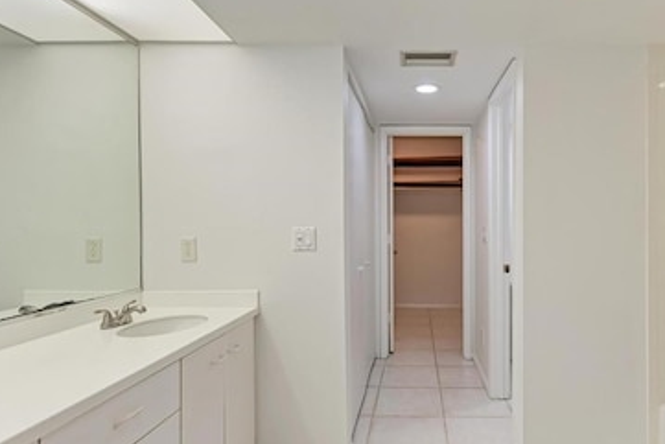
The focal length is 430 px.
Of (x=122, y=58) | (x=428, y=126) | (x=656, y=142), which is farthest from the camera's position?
(x=428, y=126)

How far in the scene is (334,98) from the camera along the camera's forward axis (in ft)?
7.10

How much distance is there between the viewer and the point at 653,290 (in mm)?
1897

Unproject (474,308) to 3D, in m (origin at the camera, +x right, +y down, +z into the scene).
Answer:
(1.31, 0.78, 3.74)

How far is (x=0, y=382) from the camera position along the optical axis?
53.1 inches

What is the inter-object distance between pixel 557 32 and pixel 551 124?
0.42 m

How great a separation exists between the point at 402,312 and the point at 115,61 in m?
4.59

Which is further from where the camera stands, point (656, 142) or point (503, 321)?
point (503, 321)

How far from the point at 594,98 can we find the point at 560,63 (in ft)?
0.78

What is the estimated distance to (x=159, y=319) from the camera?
208cm

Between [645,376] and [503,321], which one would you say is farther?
[503,321]

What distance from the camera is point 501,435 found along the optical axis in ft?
7.86

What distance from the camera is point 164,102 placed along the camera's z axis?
232 centimetres

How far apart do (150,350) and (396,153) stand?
13.4 ft

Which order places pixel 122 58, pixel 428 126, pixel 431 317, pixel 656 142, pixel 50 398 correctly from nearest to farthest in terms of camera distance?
1. pixel 50 398
2. pixel 656 142
3. pixel 122 58
4. pixel 428 126
5. pixel 431 317

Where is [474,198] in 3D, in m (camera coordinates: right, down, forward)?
(1.27, -0.21, 3.61)

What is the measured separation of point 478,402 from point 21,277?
2610mm

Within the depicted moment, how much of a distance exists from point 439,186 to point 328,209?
4105mm

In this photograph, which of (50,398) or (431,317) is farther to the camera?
(431,317)

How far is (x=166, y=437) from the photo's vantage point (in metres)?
1.54

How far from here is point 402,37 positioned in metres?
2.02

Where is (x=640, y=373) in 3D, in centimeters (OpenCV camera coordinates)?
(154, 75, 192)

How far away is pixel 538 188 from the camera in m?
2.01
